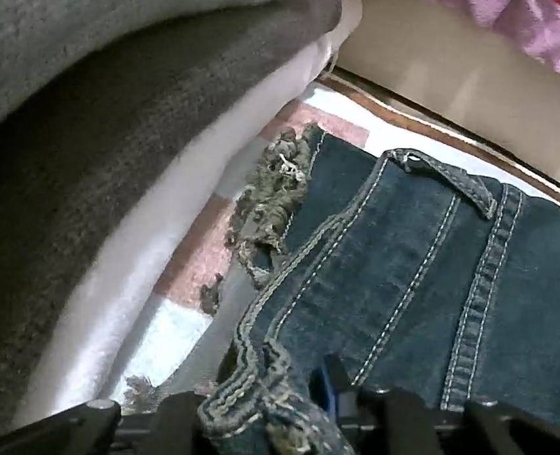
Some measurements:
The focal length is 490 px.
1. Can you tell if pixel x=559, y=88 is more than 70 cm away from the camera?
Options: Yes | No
No
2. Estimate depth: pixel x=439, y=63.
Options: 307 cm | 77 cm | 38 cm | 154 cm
38 cm
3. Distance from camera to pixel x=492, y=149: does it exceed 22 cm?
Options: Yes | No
Yes
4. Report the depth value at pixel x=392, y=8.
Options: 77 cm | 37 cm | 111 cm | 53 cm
37 cm
